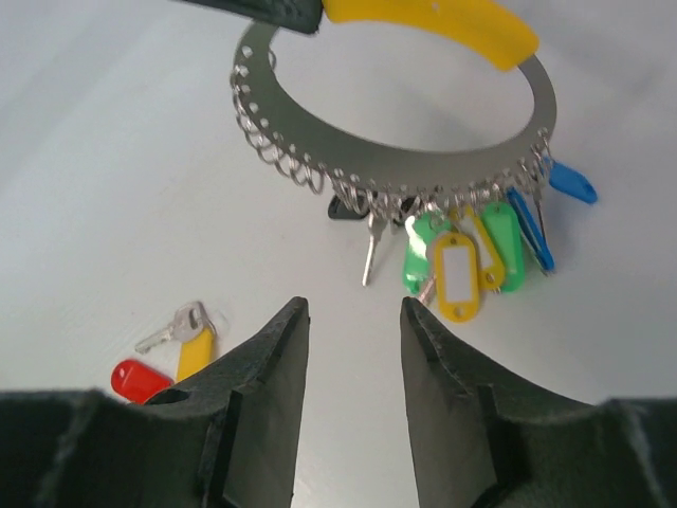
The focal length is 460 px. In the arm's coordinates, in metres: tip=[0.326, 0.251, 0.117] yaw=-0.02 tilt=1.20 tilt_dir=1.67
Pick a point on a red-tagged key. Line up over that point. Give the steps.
Red-tagged key: pixel (139, 381)
Where the gripper would land: (413, 342)
Gap right in the image ≈ -0.176 m
Gap up in the image ≈ -0.022 m
Image right, in the arm's axes = (cos(yaw), sin(yaw)) = (cos(-0.02), sin(-0.02)) = (1.000, -0.020)
Image up, in the arm's axes = (-sin(yaw), cos(yaw)) = (0.020, 1.000)
Move = gap right × image right + gap up × image up = -0.176 × (1.000, -0.020) + (-0.022) × (0.020, 1.000) = (-0.176, -0.018) m
Target = tip + move = (0.326, 0.251) + (-0.176, -0.018) = (0.150, 0.233) m
Length of the move = √((-0.176)² + (-0.018)²) = 0.177 m
Lined up already (within 0.02 m)? 0.177 ≥ 0.02, so no
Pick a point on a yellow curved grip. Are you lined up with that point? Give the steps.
Yellow curved grip: pixel (475, 21)
Where the gripper would land: (413, 342)
Gap right in the image ≈ 0.046 m
Gap up in the image ≈ 0.093 m
Image right, in the arm's axes = (cos(yaw), sin(yaw)) = (cos(-0.02), sin(-0.02)) = (1.000, -0.020)
Image up, in the arm's axes = (-sin(yaw), cos(yaw)) = (0.020, 1.000)
Move = gap right × image right + gap up × image up = 0.046 × (1.000, -0.020) + 0.093 × (0.020, 1.000) = (0.048, 0.092) m
Target = tip + move = (0.326, 0.251) + (0.048, 0.092) = (0.374, 0.343) m
Length of the move = √(0.048² + 0.092²) = 0.104 m
Lined up (within 0.02 m)? 0.104 ≥ 0.02, so no
